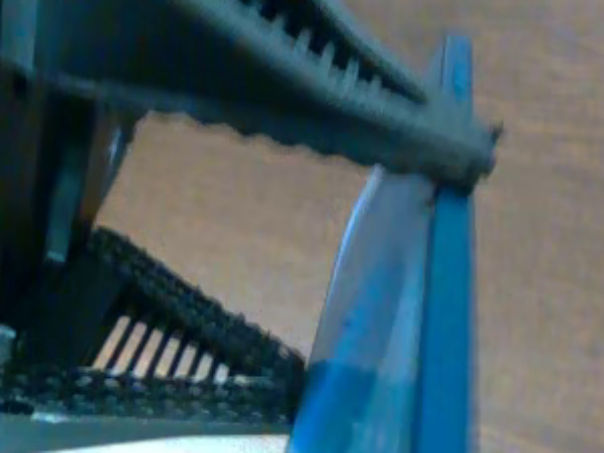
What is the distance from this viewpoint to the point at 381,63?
0.388 ft

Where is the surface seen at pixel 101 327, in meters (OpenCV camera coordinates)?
(-0.050, 0.025, 0.161)

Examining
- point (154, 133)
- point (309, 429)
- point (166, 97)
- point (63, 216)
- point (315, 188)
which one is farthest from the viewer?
point (154, 133)

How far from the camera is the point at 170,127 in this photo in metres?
0.483

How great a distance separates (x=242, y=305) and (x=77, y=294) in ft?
0.809

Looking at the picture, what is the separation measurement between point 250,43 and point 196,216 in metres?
0.364

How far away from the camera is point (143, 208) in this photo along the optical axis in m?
0.480

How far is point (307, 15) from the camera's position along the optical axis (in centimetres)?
12.0

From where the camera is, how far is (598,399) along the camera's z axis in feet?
0.928

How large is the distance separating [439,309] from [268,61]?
4.1 centimetres

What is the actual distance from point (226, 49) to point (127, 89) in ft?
0.047

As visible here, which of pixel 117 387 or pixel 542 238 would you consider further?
pixel 542 238

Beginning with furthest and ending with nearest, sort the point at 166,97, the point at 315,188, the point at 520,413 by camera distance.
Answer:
the point at 315,188, the point at 520,413, the point at 166,97

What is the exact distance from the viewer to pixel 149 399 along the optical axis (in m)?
0.148

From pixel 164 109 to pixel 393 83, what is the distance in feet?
0.146

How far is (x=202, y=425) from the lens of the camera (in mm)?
148

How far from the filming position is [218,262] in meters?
0.427

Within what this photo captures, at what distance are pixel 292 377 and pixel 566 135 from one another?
0.217m

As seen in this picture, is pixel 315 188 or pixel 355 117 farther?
pixel 315 188

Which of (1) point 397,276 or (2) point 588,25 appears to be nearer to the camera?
(1) point 397,276

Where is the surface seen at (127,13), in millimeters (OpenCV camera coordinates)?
(-22, -26, 82)

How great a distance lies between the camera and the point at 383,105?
10.5 cm

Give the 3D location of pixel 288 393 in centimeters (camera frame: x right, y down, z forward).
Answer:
(-0.3, 4.2, 16.1)
